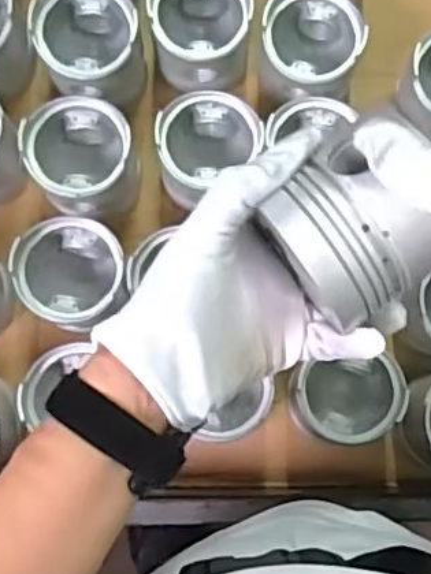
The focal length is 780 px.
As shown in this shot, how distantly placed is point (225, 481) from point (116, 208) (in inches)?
9.98

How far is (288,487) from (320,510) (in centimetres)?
19.7

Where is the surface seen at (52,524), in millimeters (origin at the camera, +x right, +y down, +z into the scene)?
(-69, 102, 339)

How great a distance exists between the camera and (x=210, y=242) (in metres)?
0.363

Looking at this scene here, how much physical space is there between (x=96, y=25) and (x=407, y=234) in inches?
17.08

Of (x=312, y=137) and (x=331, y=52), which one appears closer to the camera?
(x=312, y=137)

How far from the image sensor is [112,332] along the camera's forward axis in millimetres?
358

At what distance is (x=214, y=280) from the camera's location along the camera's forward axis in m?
0.364

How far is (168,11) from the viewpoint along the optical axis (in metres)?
0.691

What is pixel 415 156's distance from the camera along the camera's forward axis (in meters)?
0.342

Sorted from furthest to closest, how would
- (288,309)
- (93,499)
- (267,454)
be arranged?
(267,454)
(288,309)
(93,499)

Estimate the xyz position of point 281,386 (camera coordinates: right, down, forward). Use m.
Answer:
(0.057, 0.086, 0.669)

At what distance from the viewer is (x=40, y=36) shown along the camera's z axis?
0.650 m

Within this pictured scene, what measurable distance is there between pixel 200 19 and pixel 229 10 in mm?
27

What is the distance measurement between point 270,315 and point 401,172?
4.19 inches

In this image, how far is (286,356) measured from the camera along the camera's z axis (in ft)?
1.360

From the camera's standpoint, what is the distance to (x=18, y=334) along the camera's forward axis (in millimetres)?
704

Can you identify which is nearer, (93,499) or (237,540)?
(93,499)

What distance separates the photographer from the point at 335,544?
1.332 feet

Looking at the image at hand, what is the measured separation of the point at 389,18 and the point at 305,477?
0.433m

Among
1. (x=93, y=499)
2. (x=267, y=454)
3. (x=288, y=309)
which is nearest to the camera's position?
(x=93, y=499)

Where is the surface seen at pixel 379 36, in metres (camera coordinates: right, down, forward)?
(0.156, -0.236, 0.733)

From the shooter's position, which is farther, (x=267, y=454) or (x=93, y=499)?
(x=267, y=454)
